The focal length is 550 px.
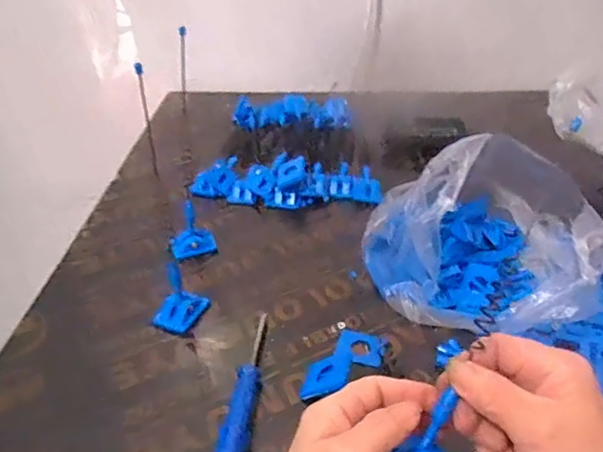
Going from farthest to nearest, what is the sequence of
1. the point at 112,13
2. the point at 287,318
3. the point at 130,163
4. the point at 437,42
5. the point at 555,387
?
the point at 112,13 → the point at 437,42 → the point at 130,163 → the point at 287,318 → the point at 555,387

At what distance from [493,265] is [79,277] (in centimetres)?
41.3

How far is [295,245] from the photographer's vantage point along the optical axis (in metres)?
0.594

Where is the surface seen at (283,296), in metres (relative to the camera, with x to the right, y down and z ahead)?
(-0.018, 0.069, 0.530)

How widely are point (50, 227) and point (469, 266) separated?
1.198 metres

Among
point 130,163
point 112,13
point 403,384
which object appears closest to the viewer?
point 403,384

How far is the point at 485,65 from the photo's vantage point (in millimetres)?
865

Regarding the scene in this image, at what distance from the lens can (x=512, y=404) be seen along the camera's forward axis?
280 mm

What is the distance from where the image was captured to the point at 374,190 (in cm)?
64.9

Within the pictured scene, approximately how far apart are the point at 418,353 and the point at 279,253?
0.195 metres

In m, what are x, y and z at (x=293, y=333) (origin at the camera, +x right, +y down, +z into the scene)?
(-0.007, 0.098, 0.490)

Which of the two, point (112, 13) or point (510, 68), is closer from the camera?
point (510, 68)

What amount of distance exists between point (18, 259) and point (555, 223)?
1.275 meters

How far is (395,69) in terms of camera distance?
92.7cm

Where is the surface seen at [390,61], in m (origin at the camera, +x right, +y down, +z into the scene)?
(0.149, -0.274, 0.917)

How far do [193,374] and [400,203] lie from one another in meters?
0.255

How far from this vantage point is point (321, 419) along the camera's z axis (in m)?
0.292

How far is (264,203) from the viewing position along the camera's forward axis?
65.3 centimetres

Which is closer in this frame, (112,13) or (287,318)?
(287,318)

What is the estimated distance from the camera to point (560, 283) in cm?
47.7

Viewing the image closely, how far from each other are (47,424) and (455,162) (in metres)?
0.376

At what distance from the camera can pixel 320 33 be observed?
920 millimetres

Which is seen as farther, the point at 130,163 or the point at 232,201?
the point at 130,163
